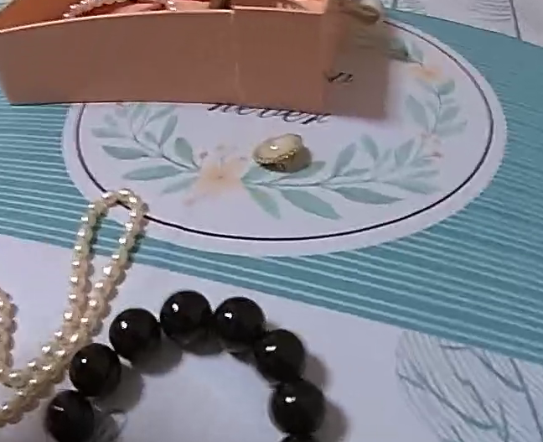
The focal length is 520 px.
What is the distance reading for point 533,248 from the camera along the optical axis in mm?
169

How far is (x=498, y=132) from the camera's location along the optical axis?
0.215 meters

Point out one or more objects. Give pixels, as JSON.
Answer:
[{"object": "black bead bracelet", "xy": [179, 320]}]

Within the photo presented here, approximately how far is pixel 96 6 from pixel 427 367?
0.285m

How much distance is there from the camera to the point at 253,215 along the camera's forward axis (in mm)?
183

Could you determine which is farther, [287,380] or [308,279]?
[308,279]

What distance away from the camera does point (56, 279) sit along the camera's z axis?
6.62 inches

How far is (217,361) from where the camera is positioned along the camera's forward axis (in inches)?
5.67

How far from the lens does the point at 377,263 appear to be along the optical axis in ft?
0.545

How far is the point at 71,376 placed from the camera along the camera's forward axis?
0.439 feet

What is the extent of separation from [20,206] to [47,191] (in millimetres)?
13

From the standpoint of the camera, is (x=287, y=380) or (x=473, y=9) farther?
(x=473, y=9)

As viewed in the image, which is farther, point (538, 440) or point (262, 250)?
point (262, 250)

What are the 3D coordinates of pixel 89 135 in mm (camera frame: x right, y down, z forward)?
(-82, -42, 223)

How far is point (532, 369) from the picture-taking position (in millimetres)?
137

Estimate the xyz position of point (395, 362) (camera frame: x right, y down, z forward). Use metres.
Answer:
(0.036, 0.040, 0.141)

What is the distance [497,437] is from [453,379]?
0.071ft

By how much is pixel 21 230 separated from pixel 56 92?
8.9cm
